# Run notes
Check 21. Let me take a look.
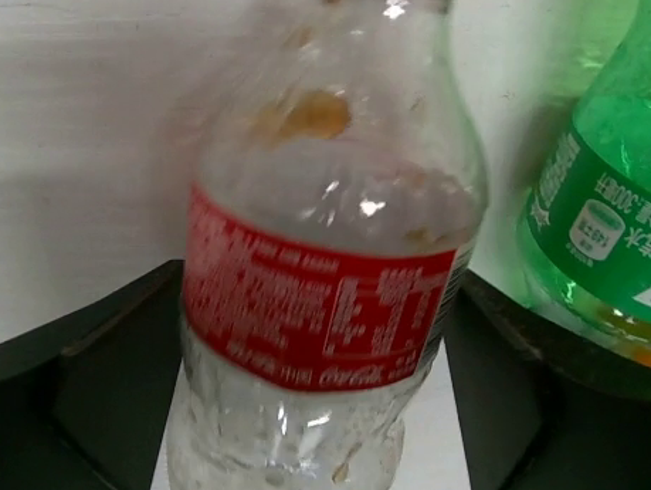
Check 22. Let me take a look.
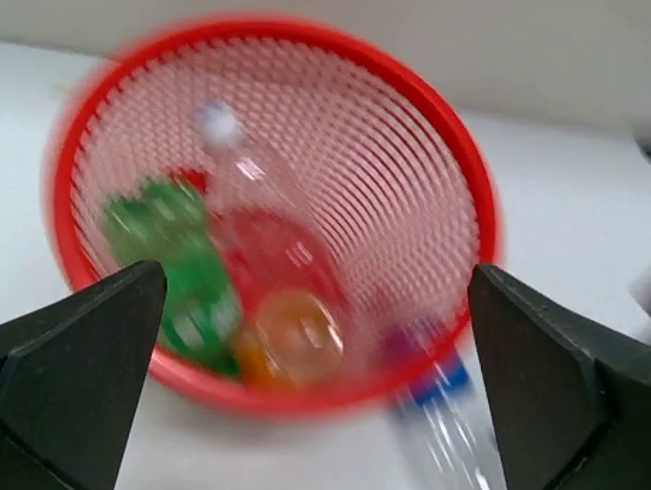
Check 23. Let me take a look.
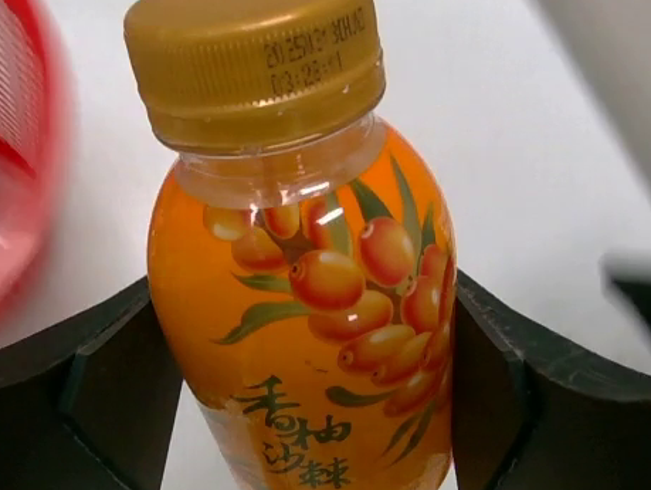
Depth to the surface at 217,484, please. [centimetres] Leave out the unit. 36.8
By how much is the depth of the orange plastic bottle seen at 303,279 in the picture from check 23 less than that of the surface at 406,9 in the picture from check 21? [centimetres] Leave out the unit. 3.7
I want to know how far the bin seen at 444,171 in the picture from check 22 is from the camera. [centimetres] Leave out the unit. 40.1
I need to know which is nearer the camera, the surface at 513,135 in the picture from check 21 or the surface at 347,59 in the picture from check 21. surface at 347,59 in the picture from check 21
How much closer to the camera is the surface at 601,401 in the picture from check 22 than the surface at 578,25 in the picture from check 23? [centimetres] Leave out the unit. 51.6
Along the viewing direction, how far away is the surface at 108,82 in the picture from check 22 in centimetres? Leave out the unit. 31.9
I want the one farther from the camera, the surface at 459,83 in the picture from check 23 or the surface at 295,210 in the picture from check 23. surface at 459,83 in the picture from check 23
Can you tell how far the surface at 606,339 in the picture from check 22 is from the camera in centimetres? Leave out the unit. 9.2
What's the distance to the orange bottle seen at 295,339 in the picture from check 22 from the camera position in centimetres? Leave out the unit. 40.2
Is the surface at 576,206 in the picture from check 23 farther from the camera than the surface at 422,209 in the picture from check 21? yes
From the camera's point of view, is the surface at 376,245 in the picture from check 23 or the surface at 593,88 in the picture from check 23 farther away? surface at 593,88 in the picture from check 23
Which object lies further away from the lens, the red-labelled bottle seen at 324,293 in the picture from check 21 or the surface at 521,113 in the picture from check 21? surface at 521,113 in the picture from check 21
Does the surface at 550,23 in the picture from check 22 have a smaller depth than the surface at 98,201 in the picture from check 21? no
